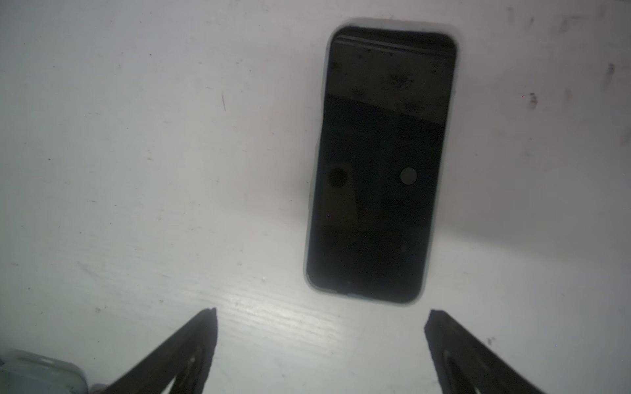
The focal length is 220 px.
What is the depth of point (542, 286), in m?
0.135
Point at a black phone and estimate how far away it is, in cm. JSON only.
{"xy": [379, 163], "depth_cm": 13.4}
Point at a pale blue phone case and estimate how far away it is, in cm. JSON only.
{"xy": [426, 235], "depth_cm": 13.4}
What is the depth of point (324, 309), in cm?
15.0
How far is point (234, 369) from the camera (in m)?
0.161
